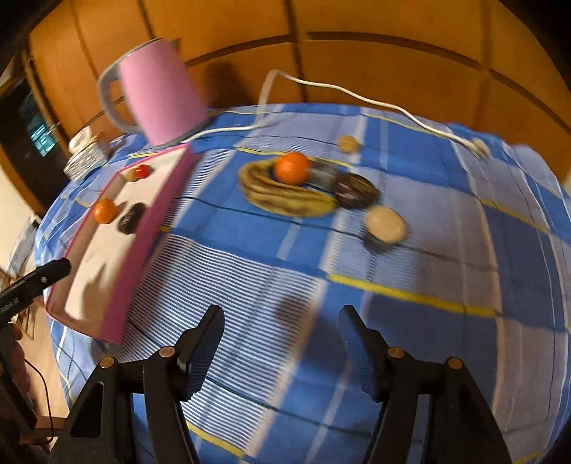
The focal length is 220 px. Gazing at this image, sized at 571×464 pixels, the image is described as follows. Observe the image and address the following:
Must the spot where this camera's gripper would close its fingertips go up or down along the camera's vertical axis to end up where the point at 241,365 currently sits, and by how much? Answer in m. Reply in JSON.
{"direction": "down", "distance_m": 0.046}

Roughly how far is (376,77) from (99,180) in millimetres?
711

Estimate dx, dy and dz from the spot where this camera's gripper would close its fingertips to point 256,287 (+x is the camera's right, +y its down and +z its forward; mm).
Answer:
(-21, -5, 46)

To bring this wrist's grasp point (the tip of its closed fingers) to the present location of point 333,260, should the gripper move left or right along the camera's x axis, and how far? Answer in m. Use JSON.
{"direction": "right", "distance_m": 0.043}

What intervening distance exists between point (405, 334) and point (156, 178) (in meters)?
0.391

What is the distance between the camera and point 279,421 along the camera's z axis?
0.112 m

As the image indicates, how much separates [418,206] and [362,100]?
0.962 ft

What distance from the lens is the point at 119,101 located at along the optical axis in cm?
51.2

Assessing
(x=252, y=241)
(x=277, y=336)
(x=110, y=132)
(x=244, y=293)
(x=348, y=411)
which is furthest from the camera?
(x=110, y=132)

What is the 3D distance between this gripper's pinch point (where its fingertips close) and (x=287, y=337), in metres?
0.032

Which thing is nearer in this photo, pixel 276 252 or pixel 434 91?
pixel 276 252

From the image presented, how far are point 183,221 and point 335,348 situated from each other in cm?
19.8

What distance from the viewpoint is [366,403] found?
110mm

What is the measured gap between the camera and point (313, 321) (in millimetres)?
152

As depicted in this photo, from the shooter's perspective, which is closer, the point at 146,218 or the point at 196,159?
the point at 146,218

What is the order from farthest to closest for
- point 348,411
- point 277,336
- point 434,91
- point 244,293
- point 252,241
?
point 434,91, point 252,241, point 244,293, point 277,336, point 348,411

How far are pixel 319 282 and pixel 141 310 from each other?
16.7cm

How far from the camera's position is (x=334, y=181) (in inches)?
8.15

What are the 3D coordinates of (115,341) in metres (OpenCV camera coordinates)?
(-0.153, 0.086, 0.148)

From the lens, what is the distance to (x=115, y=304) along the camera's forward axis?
6.07 inches

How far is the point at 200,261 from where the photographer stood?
19.6 centimetres

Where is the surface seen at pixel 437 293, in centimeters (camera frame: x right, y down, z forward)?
(12.9, 3.7, 14.5)

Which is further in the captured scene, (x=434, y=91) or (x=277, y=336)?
(x=434, y=91)

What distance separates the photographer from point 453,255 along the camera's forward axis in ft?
0.523

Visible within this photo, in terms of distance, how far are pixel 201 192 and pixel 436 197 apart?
11.01 inches

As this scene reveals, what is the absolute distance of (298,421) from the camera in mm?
110

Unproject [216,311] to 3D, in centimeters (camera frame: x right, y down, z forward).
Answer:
(-3.3, 3.1, 10.5)
